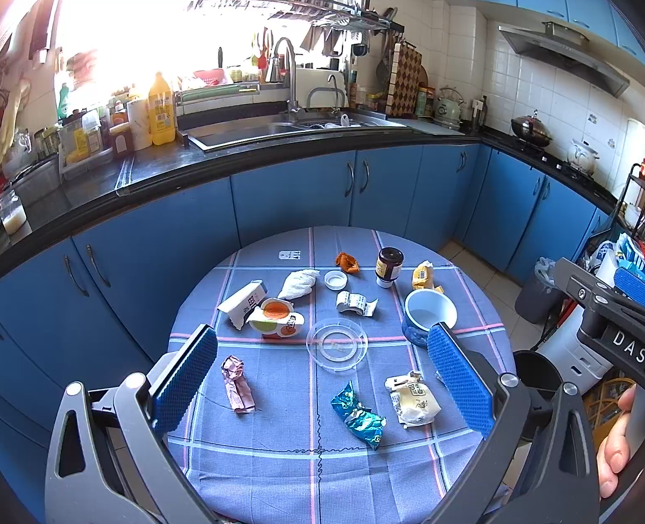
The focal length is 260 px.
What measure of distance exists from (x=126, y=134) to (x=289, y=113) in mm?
631

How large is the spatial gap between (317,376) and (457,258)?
4.963 ft

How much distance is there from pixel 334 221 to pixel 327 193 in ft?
0.363

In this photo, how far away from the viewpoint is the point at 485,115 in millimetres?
1418

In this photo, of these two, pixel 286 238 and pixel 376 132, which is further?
pixel 376 132

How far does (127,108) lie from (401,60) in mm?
1219

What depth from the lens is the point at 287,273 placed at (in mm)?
476

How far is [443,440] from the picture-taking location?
0.794ft

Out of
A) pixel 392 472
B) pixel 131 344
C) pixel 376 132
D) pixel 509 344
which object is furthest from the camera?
pixel 376 132

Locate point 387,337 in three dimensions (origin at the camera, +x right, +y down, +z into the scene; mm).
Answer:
(101, 117, 376)

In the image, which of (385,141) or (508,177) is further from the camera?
(508,177)

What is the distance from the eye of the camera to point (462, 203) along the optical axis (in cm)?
142.1

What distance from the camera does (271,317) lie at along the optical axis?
1.176 ft

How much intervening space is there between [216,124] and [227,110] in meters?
0.088

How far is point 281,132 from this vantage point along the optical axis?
83.7cm

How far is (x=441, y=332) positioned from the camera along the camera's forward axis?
9.9 cm

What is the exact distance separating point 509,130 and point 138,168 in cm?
217.1

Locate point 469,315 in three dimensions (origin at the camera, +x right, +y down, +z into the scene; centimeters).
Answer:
(26.7, 9.9, 40.5)

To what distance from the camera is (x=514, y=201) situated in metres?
1.158

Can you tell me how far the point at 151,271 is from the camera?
47.6cm

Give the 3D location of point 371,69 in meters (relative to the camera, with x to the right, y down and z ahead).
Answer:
(0.270, -1.050, 1.096)

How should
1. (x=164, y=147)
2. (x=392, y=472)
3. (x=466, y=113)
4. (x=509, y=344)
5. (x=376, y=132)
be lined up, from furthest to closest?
(x=466, y=113) > (x=376, y=132) > (x=164, y=147) > (x=509, y=344) > (x=392, y=472)

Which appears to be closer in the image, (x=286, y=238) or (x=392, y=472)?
(x=392, y=472)
